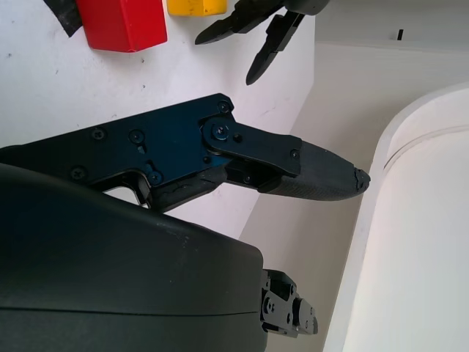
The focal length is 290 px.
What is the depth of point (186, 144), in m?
0.085
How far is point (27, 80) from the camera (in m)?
0.202
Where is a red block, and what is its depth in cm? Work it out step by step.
Position in the image: (127, 26)
Opposite edges: (83, 26), (165, 26)
Apparent span = 165 - 83 = 82 px
Physical span ≈ 6.3 cm
Depth = focal length × physical span / apparent span = 290 × 6.3 / 82 = 22.3 cm
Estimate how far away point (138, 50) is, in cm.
22.4
